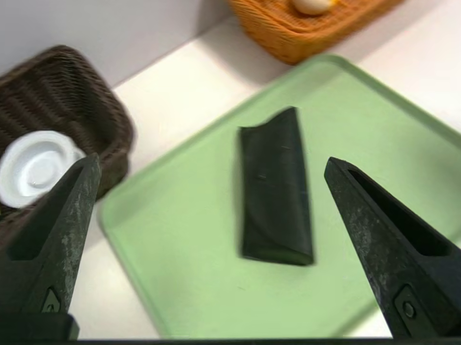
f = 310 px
If the image were mirrored left-to-right, which side would the white round roll at pixel <32, 168> be on relative to the wedge block at pixel <276, 191>, right or left? Return JSON. -> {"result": "right"}
When the wedge block at pixel <276, 191> is pulled away from the white round roll at pixel <32, 168>, which side of the wedge block at pixel <276, 191> goes first, right or left? Return JSON. -> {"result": "right"}
